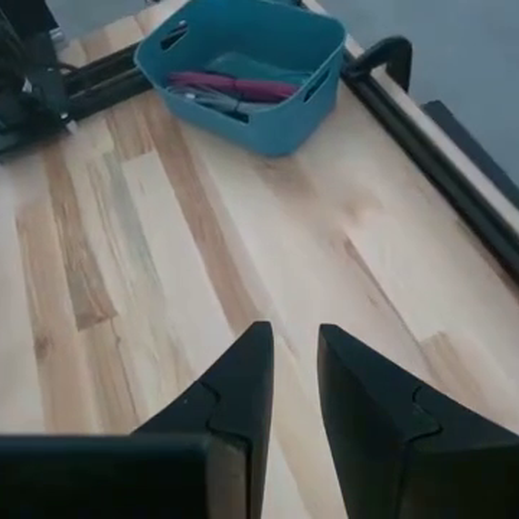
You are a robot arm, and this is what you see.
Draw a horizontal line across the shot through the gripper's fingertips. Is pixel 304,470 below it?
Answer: yes
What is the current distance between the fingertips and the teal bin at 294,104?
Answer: 36.1 cm
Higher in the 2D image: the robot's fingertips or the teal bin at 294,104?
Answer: the teal bin at 294,104
